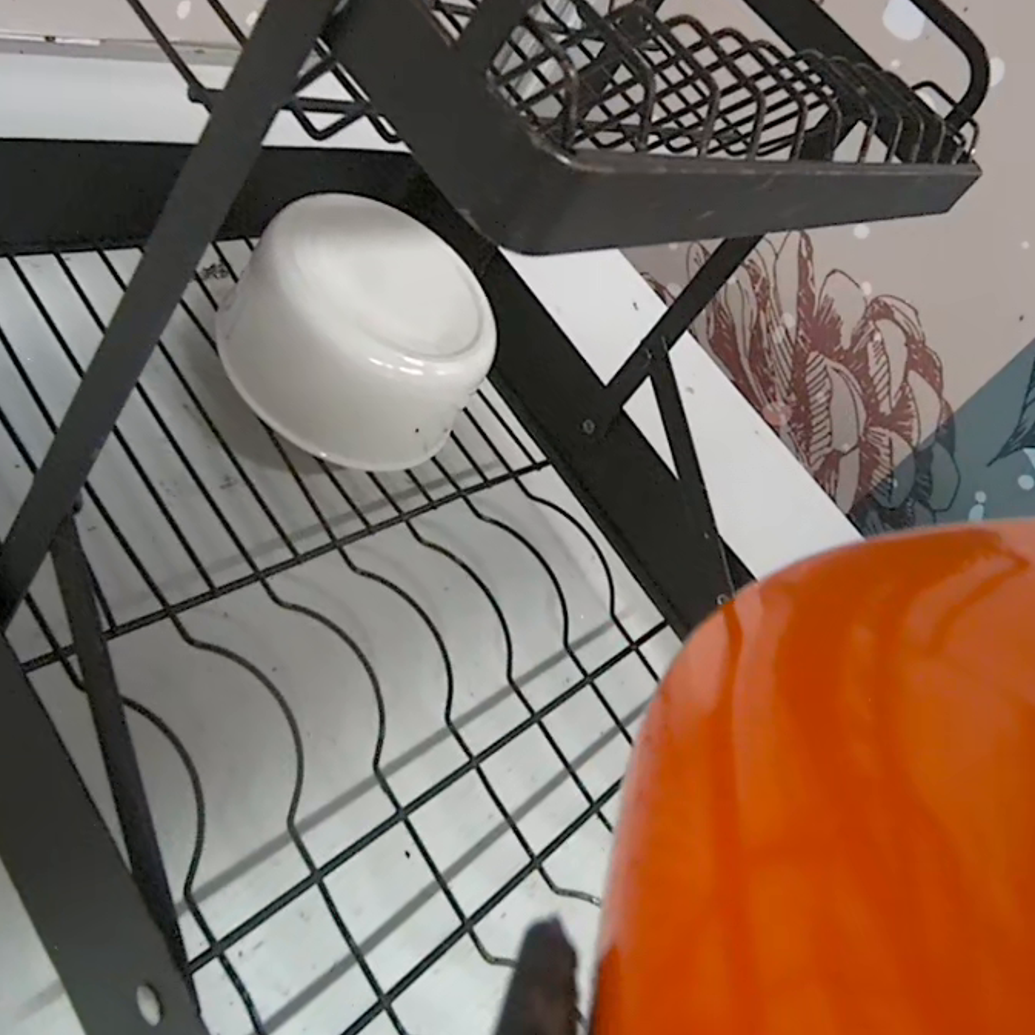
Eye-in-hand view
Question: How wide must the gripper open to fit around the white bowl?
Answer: 9.9 centimeters

